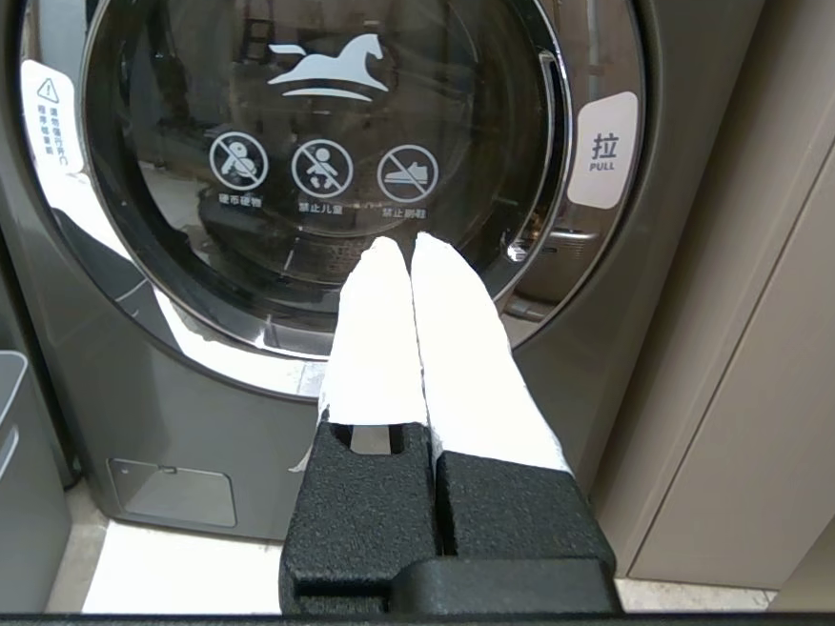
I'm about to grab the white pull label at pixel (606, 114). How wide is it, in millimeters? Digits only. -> 50
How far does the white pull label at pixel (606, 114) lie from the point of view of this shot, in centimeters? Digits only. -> 49.9
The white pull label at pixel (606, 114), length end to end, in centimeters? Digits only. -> 9.3
